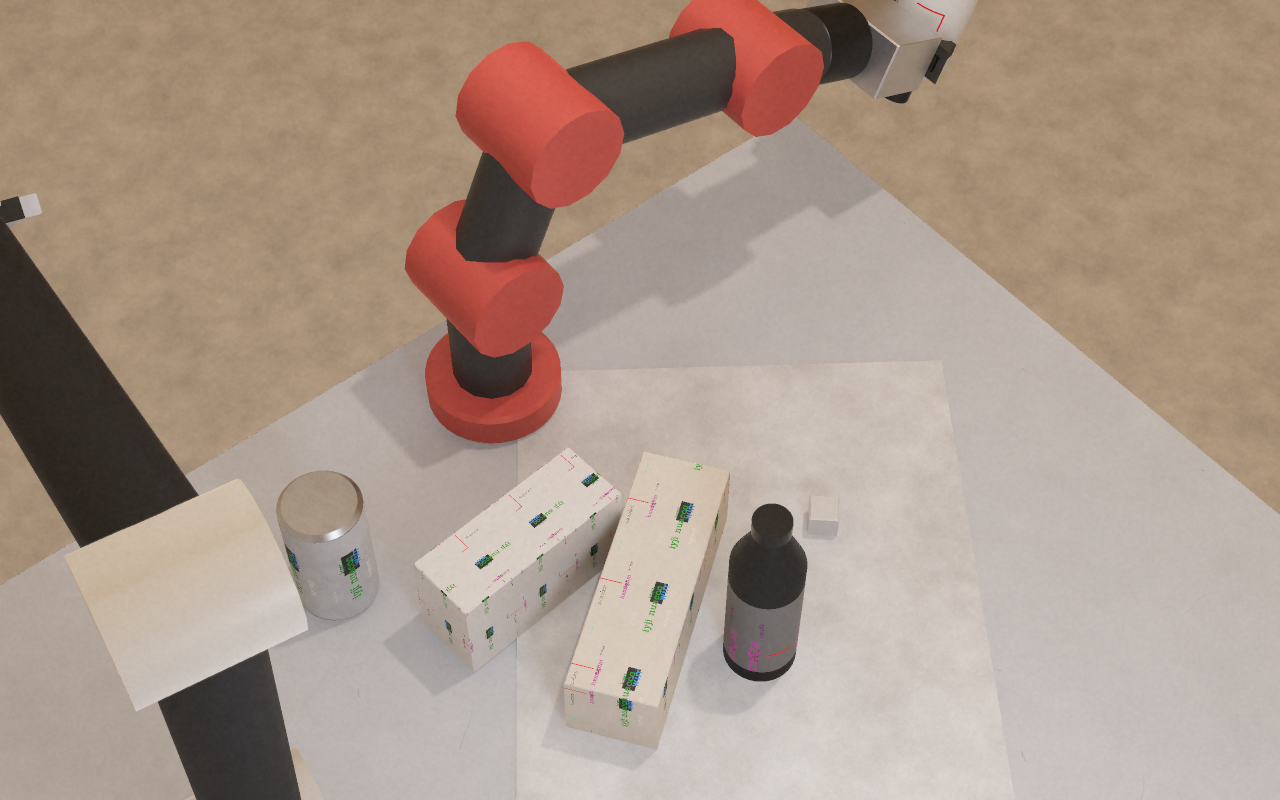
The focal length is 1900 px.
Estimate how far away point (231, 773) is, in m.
1.040
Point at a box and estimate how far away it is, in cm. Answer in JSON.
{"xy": [518, 558], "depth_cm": 144.7}
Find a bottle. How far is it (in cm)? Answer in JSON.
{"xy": [764, 597], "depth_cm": 138.4}
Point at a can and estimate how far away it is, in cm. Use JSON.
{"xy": [328, 544], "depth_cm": 142.8}
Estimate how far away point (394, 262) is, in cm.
297.6
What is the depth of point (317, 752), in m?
1.449
